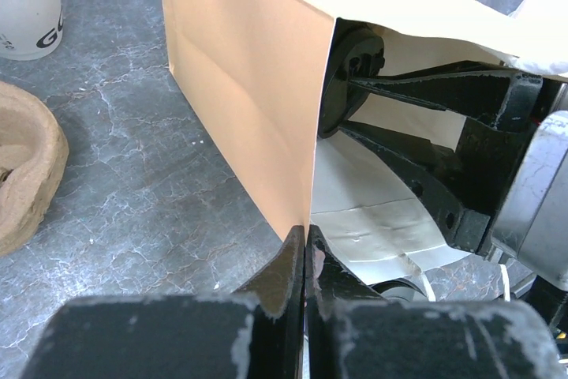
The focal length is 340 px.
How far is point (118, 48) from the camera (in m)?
0.295
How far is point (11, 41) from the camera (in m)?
0.231
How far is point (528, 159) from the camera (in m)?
0.088
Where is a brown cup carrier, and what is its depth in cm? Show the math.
Location: (17, 138)
Edges: (19, 88), (19, 246)
Size in the image = 246 - 88 = 158 px
Real size ≈ 9.3 cm
Distance from the camera = focal length × real size / size in the image = 340 × 9.3 / 158 = 20.0 cm
